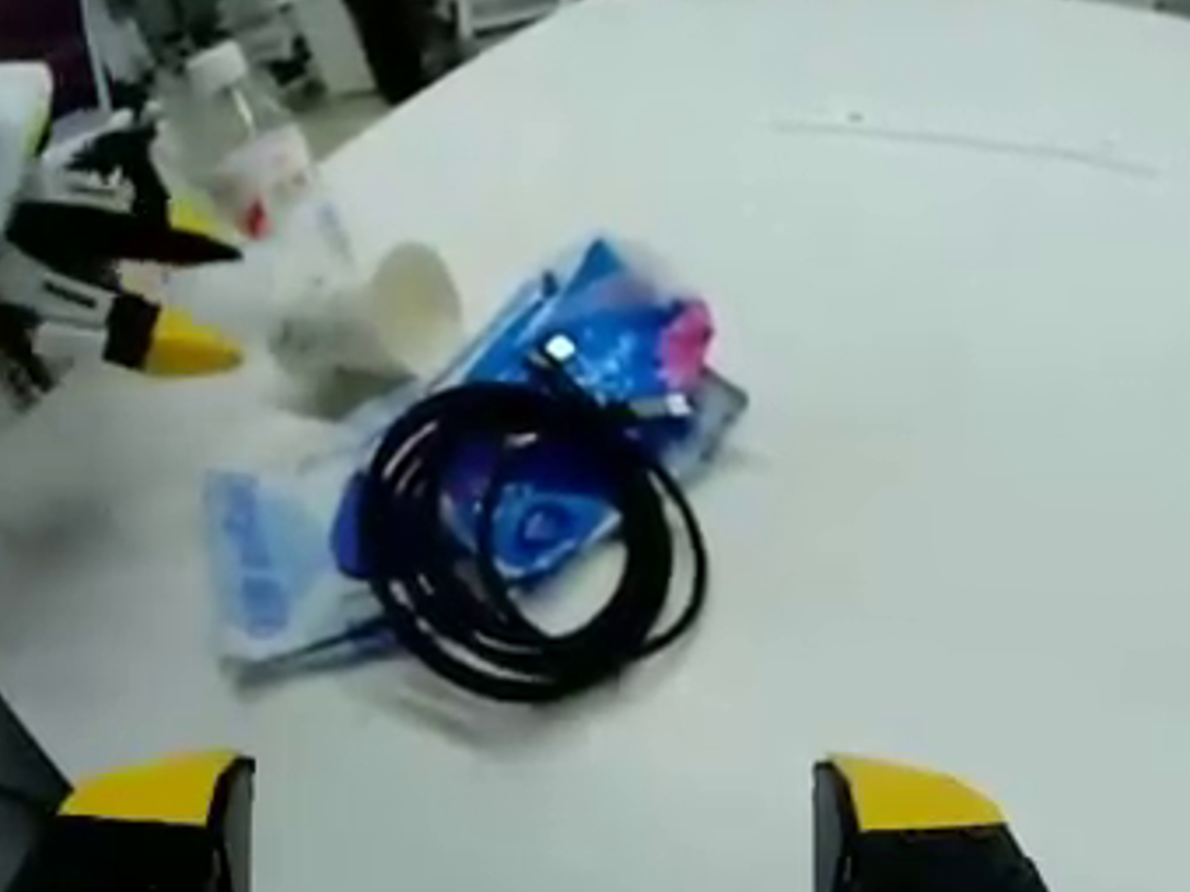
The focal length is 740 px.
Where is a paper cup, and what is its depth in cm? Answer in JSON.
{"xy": [390, 327], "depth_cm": 34.2}
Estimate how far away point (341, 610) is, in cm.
26.0
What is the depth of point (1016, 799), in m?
0.150
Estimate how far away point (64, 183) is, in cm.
30.2
